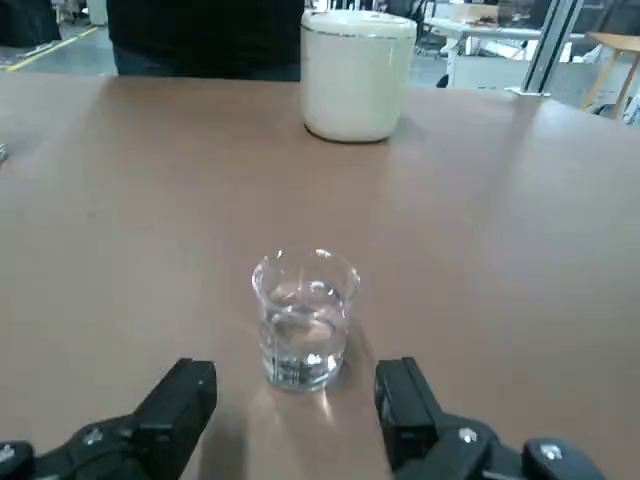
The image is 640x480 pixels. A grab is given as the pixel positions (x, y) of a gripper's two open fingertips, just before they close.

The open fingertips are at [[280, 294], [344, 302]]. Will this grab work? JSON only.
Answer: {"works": false, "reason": "too_narrow"}

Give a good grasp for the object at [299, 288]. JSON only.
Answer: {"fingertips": [[237, 311], [372, 319]]}

